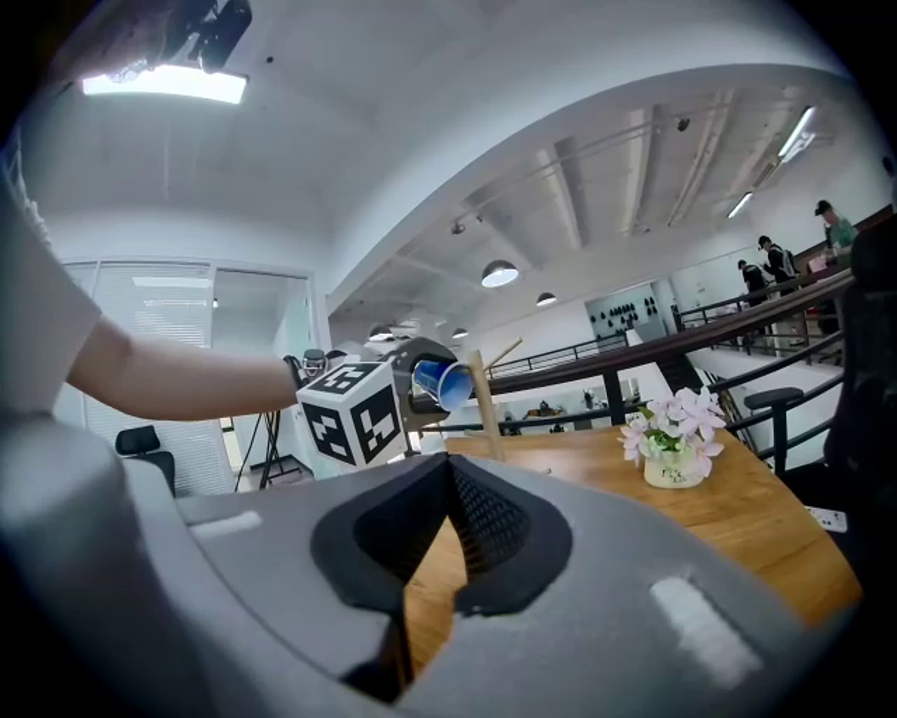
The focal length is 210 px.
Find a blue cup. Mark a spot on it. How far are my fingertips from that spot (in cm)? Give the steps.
Where the fingertips would meet: pixel (436, 449), depth: about 10.7 cm
Blue cup: pixel (446, 383), depth: about 28.3 cm
Ahead = object depth - fingertip depth = 28.3 - 10.7 = 17.6 cm
Right of the fingertips: about 0.3 cm
Down from the fingertips: about -0.7 cm
Distance = sqrt(ahead^2 + right^2 + down^2) = sqrt(17.6^2 + 0.3^2 + (-0.7)^2) = 17.6 cm
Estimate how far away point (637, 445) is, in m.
0.292
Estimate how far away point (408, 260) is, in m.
3.742
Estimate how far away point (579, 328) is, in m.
5.697
